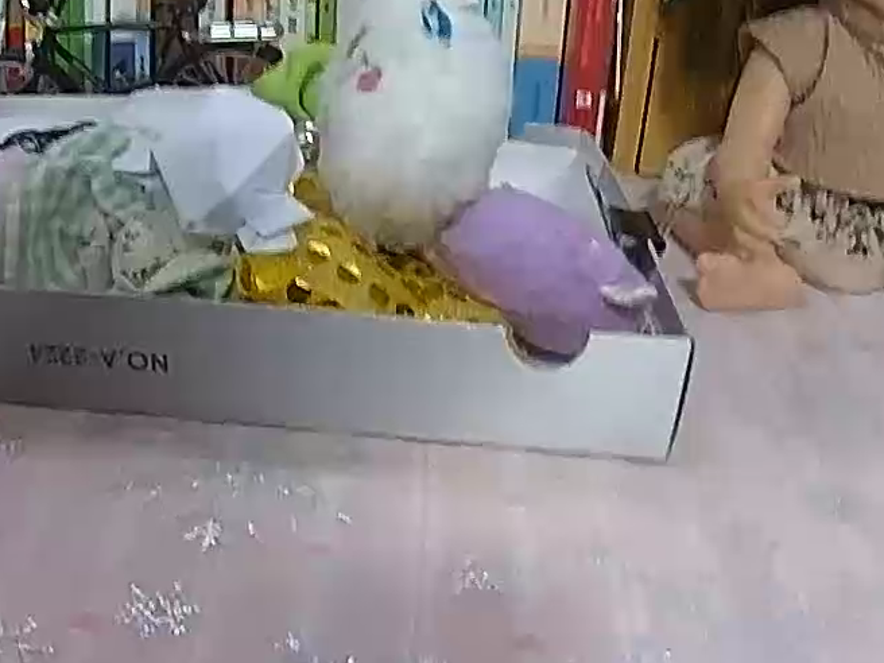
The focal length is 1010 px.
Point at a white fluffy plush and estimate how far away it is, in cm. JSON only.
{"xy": [414, 103], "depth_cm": 24.0}
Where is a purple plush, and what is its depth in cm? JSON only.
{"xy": [565, 285], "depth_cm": 25.8}
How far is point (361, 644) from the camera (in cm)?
19.2
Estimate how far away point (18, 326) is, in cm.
24.1
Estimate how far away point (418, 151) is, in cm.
24.2
